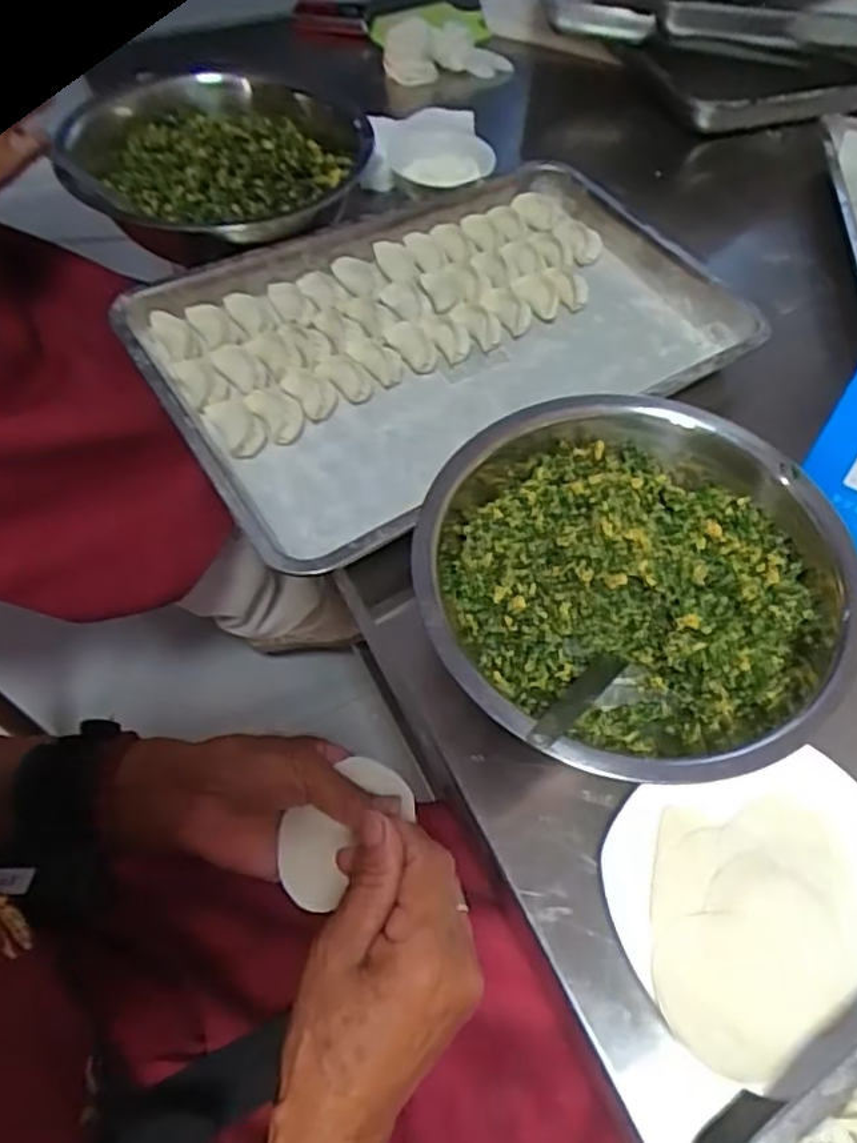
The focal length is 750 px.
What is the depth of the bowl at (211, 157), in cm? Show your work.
Edges: (80, 200), (363, 115)
True span ~ 28.4 cm
Span in the image = sqrt((363 - 80)**2 + (200 - 115)**2) = 295 px
Depth = focal length * true span / span in the image = 750 * 28.4 / 295 = 72.2 cm
